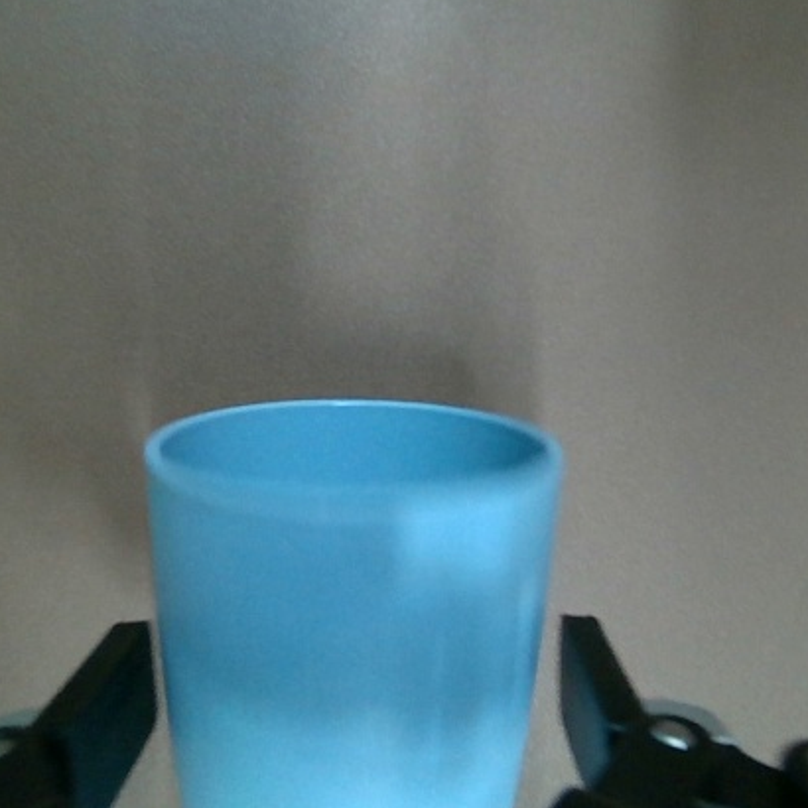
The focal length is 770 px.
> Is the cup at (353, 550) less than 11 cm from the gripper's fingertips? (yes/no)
Yes.
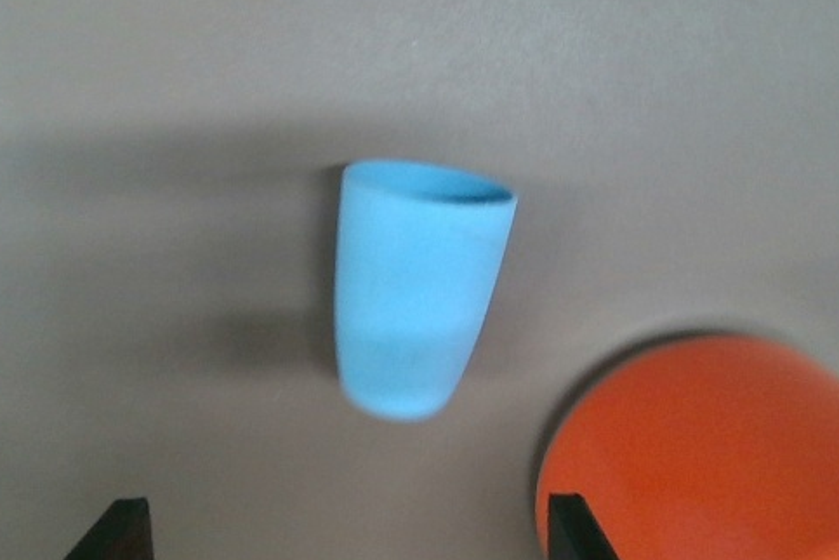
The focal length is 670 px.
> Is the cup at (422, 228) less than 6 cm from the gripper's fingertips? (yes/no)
No.
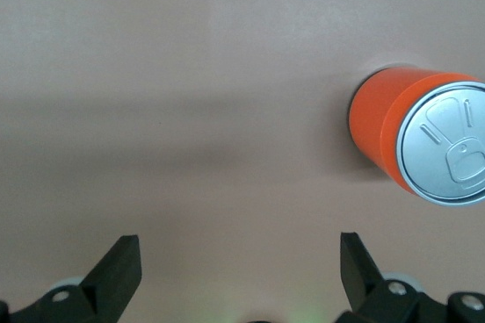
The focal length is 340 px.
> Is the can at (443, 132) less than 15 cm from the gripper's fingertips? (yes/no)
No.
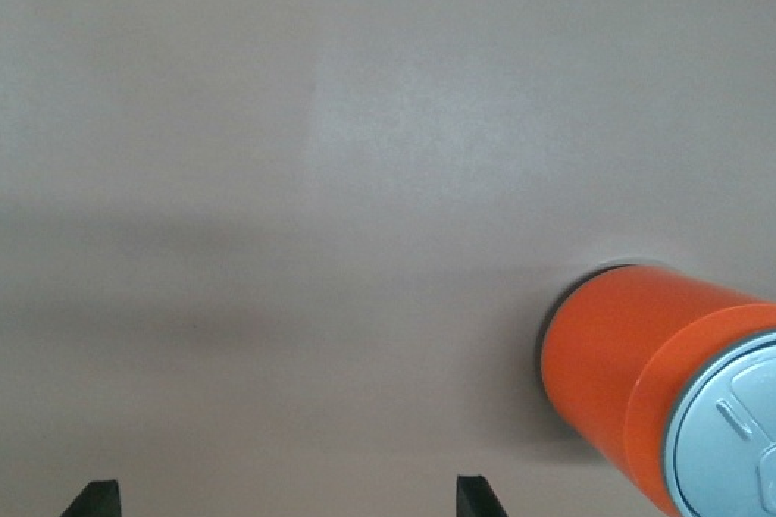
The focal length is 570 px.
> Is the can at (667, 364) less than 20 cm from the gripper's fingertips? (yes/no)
No.
